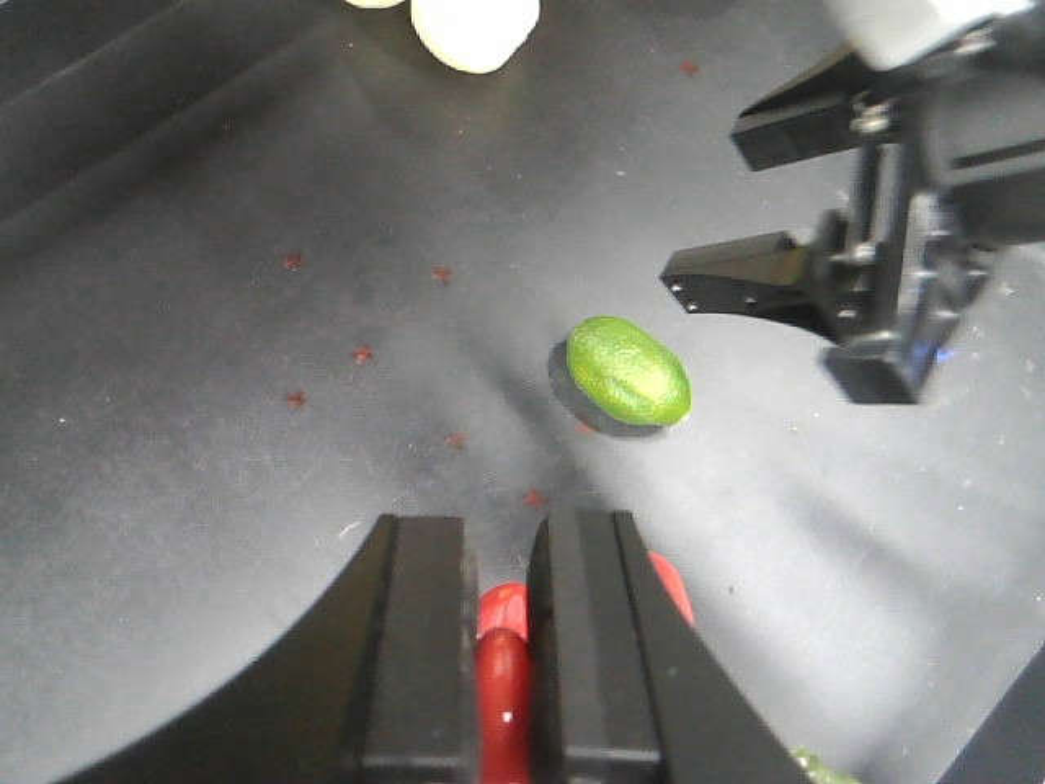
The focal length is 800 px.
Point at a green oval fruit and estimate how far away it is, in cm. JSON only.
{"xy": [618, 366], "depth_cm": 46.3}
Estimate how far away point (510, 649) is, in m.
0.104
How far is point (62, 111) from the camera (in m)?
0.533
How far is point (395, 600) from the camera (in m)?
0.089
